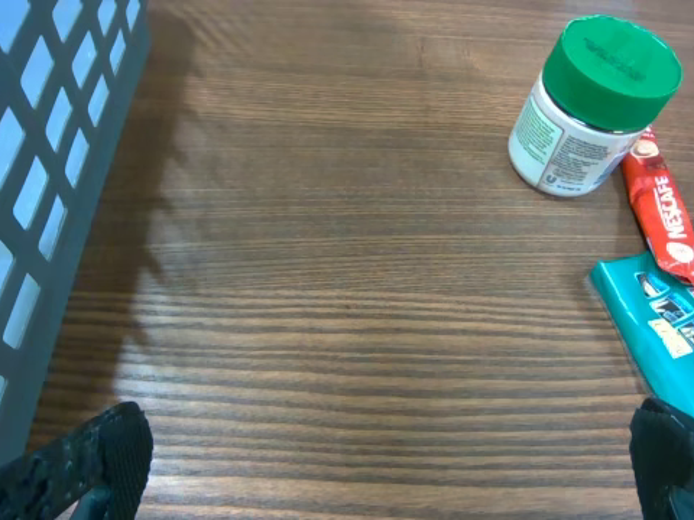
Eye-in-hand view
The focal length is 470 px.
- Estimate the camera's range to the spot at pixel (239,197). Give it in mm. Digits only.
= 273
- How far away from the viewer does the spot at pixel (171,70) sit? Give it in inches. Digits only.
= 12.7
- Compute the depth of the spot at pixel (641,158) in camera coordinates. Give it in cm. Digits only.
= 28.7
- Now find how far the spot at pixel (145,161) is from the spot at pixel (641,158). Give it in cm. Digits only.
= 30.7
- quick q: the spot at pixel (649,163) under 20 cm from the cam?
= no
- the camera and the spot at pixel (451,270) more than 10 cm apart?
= yes
